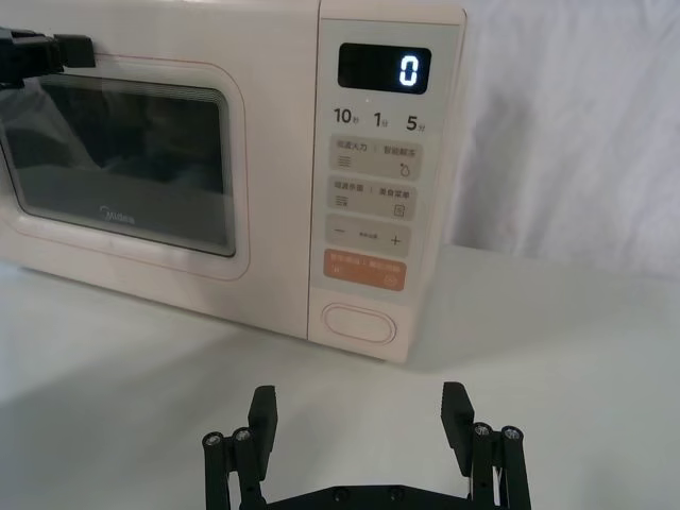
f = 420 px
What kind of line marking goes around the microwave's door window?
A thin reddish line with rounded corners runs around the window.

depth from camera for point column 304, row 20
23.6 cm

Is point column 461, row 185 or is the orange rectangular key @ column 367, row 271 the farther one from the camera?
point column 461, row 185

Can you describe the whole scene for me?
A pale pink microwave with a dark door window and a lit display stands on a white surface, with a white cloth-like backdrop behind it. The black jaws of a gripper reach in from the bottom edge, and another black mechanical part shows at the upper left.

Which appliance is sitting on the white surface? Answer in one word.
Microwave

